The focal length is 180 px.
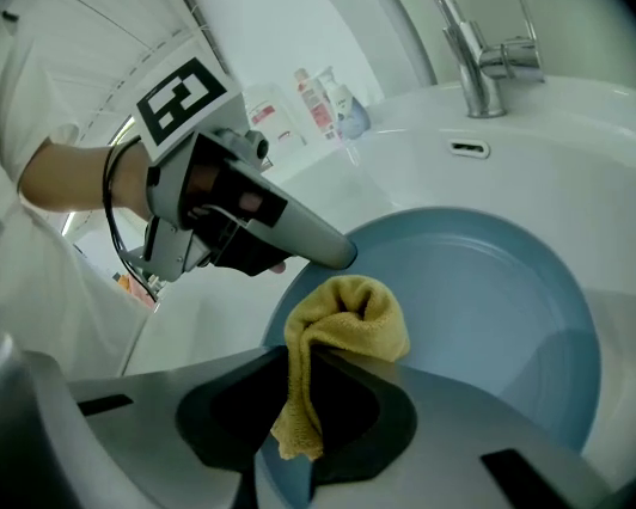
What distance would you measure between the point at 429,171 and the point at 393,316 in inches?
8.77

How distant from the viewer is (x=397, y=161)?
273 mm

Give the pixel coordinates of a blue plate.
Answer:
(478,307)

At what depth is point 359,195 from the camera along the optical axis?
41.0 cm

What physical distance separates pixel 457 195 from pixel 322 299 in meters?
0.215

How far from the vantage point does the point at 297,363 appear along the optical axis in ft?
0.309

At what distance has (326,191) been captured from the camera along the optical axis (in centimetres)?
41.7

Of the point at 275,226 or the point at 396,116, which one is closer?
the point at 275,226

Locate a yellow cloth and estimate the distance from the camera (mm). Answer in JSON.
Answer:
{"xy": [346, 317], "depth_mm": 101}

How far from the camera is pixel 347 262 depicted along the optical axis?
0.426 feet

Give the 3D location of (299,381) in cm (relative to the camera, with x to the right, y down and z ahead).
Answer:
(-1.0, 7.5, 9.2)

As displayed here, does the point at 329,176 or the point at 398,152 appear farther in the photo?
the point at 329,176

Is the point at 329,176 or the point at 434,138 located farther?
the point at 329,176

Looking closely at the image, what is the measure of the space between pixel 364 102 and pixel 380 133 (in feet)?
0.668

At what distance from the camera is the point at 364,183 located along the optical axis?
0.394 m

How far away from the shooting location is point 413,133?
21.5 centimetres

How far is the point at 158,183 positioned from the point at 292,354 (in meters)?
0.132

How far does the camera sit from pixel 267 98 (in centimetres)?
103.3

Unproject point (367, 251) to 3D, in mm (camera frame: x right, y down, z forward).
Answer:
(39, -2, 141)
